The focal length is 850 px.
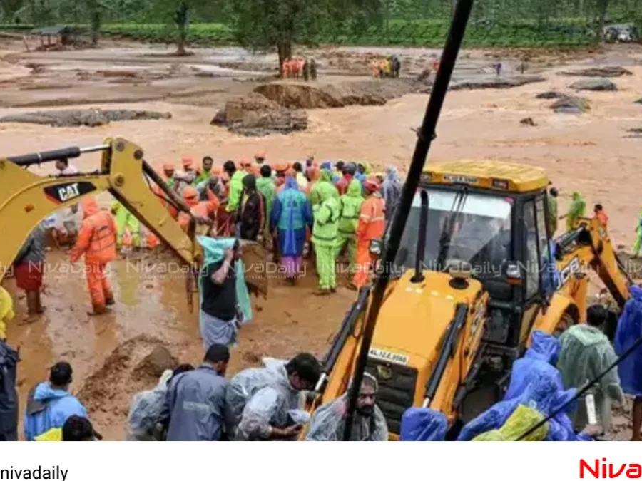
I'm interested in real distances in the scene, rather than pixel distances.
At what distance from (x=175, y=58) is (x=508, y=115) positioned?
33577mm

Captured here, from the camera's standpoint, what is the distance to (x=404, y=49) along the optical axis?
70.9m

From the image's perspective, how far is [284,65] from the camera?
4192 cm

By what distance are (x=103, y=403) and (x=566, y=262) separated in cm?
482

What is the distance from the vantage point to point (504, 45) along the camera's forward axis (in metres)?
68.3

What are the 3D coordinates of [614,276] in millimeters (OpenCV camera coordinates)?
(3297, 409, 9536)

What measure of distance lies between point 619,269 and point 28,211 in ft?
21.7

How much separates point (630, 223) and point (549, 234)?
10.4 m

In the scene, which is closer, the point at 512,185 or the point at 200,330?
the point at 512,185

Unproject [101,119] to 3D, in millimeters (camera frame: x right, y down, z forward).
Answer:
(-7998, -4421, 30793)

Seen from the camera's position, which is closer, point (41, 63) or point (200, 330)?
point (200, 330)

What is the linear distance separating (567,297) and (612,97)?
33659 millimetres

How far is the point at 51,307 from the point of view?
11173 millimetres

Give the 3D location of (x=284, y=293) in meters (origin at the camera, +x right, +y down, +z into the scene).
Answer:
(-0.51, 0.75, 11.85)

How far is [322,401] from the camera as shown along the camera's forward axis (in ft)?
20.1

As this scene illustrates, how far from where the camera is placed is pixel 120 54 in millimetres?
64872

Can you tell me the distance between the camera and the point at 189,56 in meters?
62.6

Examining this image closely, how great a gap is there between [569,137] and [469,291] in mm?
23308

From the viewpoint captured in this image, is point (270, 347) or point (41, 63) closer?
point (270, 347)

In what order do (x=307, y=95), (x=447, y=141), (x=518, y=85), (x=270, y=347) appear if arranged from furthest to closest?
(x=518, y=85) > (x=307, y=95) > (x=447, y=141) > (x=270, y=347)

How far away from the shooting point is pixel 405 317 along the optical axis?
6.24 meters

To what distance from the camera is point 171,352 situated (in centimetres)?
979

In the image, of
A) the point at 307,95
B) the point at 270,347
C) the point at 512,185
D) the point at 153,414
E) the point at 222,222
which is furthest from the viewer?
the point at 307,95
